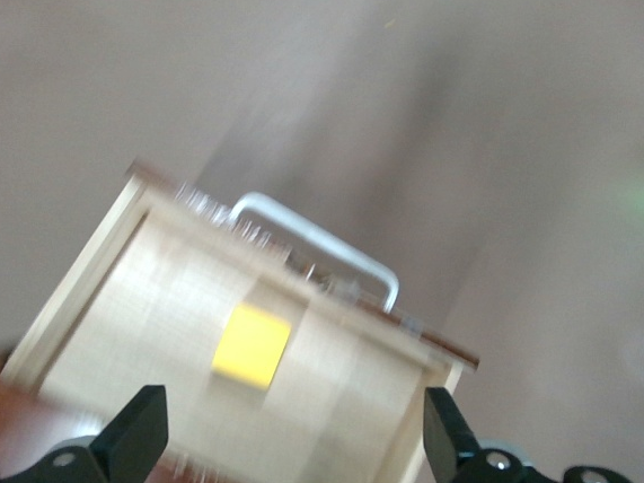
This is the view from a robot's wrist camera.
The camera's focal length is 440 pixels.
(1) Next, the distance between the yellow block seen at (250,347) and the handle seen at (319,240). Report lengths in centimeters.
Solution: 20.1 centimeters.
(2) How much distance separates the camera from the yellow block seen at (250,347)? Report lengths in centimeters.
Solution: 36.2 centimeters.
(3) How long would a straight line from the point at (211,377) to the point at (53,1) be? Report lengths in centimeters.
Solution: 47.3 centimeters.
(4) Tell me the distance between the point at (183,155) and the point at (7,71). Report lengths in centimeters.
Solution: 21.5 centimeters.
